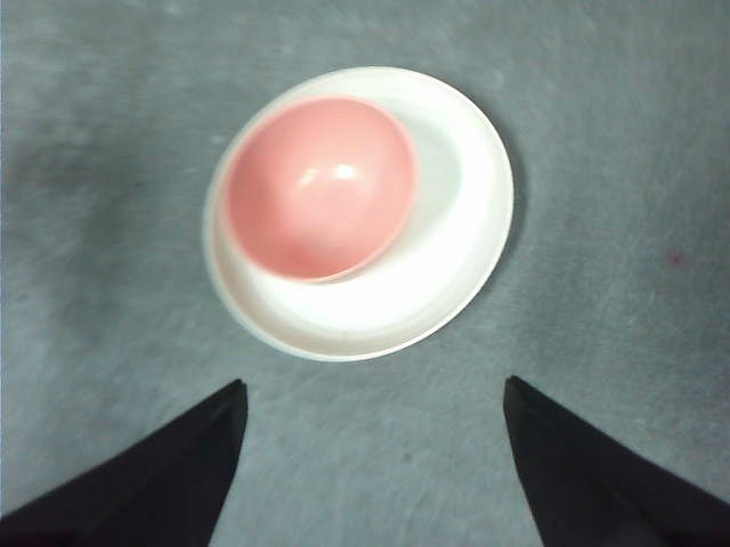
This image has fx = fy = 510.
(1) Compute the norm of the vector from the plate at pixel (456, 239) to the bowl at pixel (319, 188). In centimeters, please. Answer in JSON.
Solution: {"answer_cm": 10.8}
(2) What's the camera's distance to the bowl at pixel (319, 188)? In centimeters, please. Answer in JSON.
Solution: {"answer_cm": 37.4}
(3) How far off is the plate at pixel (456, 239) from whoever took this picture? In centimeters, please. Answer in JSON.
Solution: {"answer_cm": 33.8}
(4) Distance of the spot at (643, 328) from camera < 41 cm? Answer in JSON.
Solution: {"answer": true}
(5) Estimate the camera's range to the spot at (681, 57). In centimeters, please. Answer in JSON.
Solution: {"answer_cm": 34.3}
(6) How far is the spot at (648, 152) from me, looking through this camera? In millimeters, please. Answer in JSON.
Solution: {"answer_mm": 329}
